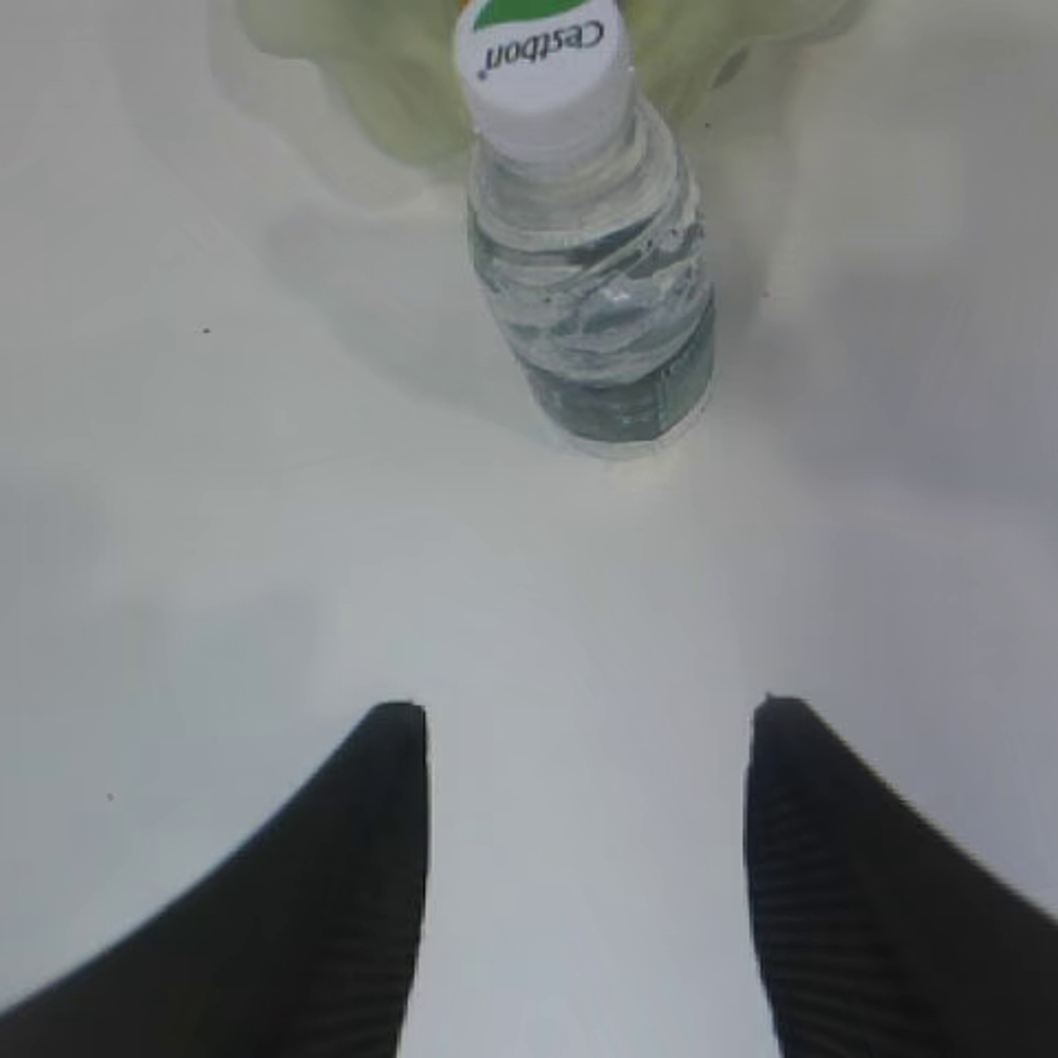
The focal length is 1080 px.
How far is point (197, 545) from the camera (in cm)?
37.2
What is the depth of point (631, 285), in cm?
24.2
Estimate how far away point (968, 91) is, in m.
0.374
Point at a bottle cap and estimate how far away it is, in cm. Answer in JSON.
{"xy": [543, 65], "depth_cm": 19.1}
